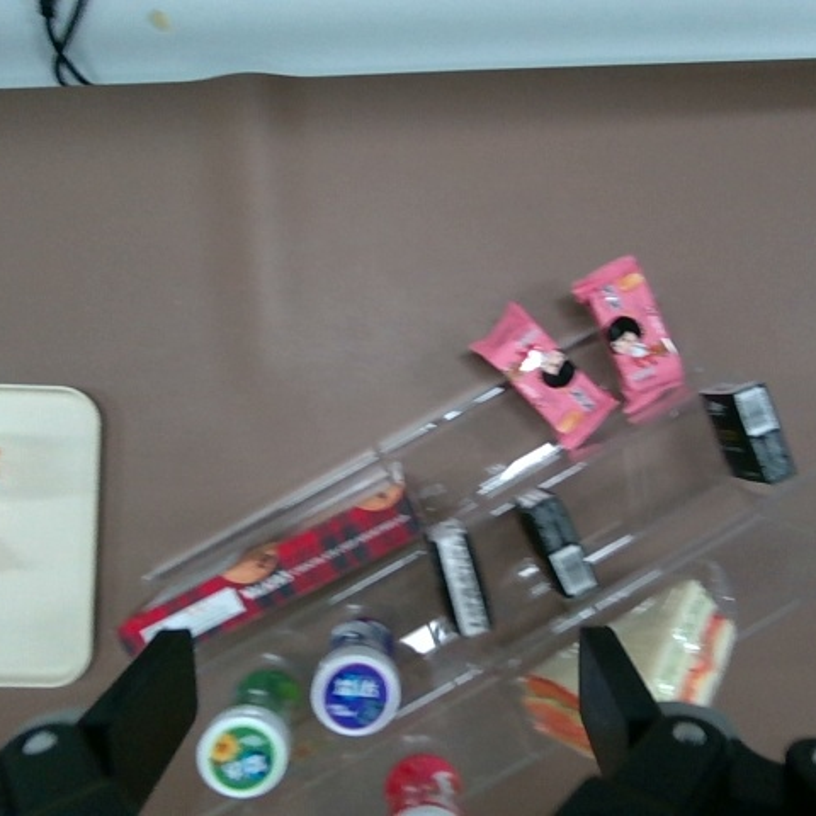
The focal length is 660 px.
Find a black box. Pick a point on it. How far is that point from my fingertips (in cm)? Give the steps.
Where the fingertips would meet: at (392, 634), depth ≈ 15.5 cm
Black box: at (742, 412), depth ≈ 46.9 cm
Ahead = object depth - fingertip depth = 46.9 - 15.5 = 31.4 cm
Right of the fingertips ≈ 23.1 cm
Down from the fingertips ≈ -5.1 cm
Total distance = √(ahead² + right² + down²) = √(31.4² + 23.1² + (-5.1)²) = 39.3 cm
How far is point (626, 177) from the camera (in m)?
0.612
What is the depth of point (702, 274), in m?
0.615
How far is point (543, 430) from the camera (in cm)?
60.6
